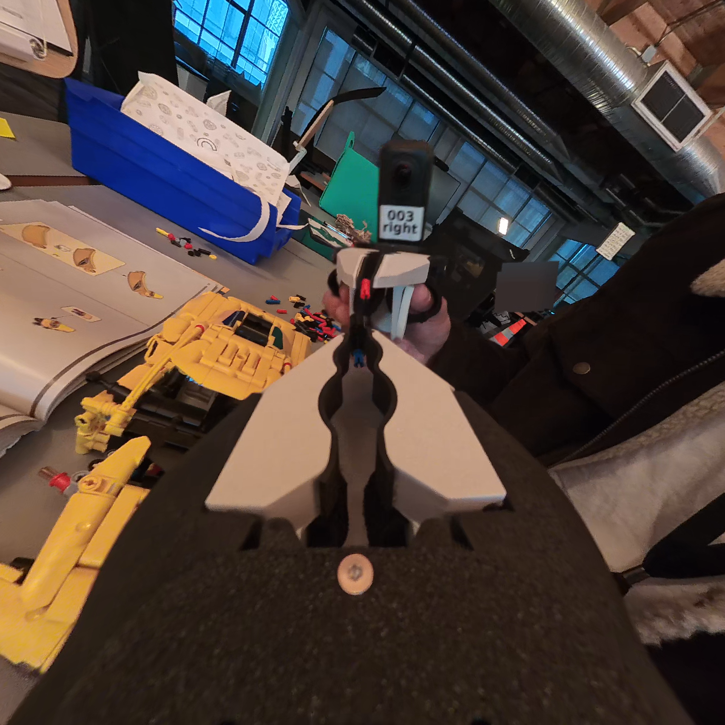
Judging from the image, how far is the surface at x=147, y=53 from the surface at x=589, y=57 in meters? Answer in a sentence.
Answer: It's about 3.44 metres.
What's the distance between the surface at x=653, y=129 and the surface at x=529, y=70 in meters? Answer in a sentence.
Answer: It comes to 2.17 metres.
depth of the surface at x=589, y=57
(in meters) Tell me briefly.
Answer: 2.59 metres or so.
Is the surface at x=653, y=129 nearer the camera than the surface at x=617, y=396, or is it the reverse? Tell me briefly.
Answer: The surface at x=617, y=396.
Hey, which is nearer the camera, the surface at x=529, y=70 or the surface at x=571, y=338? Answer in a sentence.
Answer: It's the surface at x=571, y=338.
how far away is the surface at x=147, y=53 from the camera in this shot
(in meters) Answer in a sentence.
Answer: The surface at x=147, y=53 sits about 1.06 metres away.
